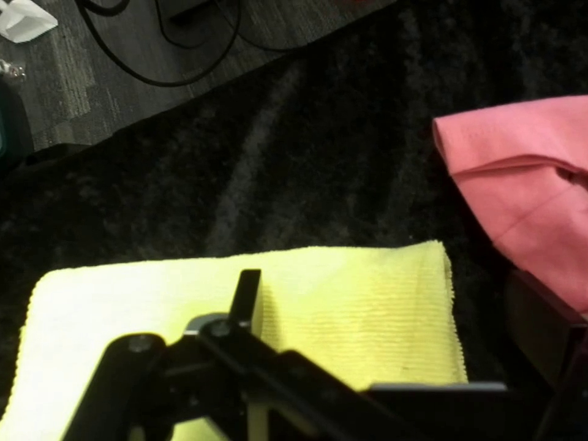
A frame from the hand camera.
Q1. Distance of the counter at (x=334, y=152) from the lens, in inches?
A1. About 8.3 inches

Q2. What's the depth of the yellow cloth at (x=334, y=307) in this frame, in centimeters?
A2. About 16.1 centimeters

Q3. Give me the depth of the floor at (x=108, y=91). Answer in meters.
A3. About 1.322 meters

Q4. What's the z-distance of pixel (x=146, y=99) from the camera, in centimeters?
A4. About 129.8 centimeters

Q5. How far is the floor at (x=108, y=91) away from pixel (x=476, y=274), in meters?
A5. About 1.354 meters

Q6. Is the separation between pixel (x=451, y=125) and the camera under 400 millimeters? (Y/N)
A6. Y

